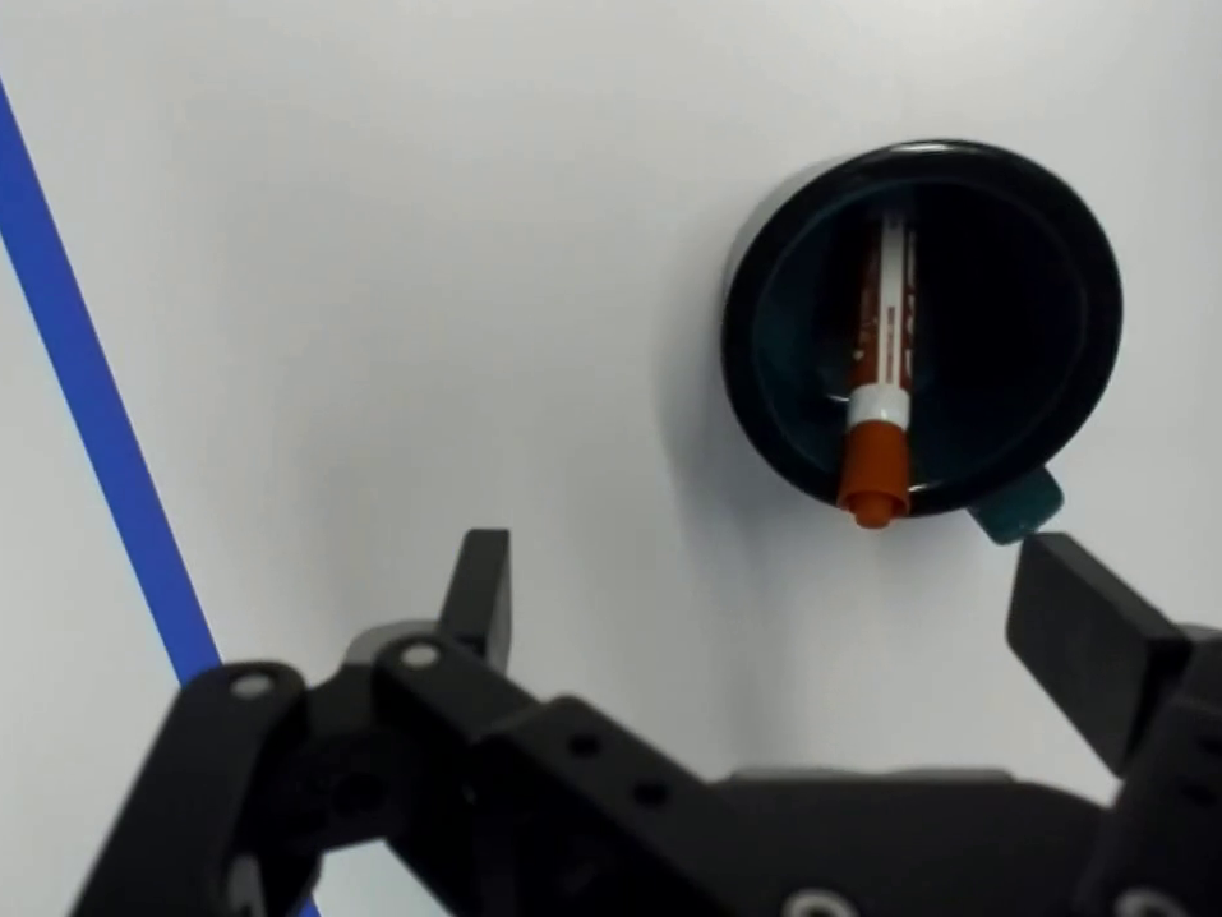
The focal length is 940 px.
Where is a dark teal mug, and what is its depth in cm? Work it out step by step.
Location: (1014, 263)
Edge pixels: (727, 282), (1111, 371)
Apparent size = √((1111 - 727)² + (371 - 282)²) = 394 px
Real size ≈ 10.6 cm
Depth = focal length × real size / apparent size = 940 × 10.6 / 394 = 25.3 cm
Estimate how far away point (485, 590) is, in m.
0.134
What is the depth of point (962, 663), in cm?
37.2
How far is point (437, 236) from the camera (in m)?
0.344
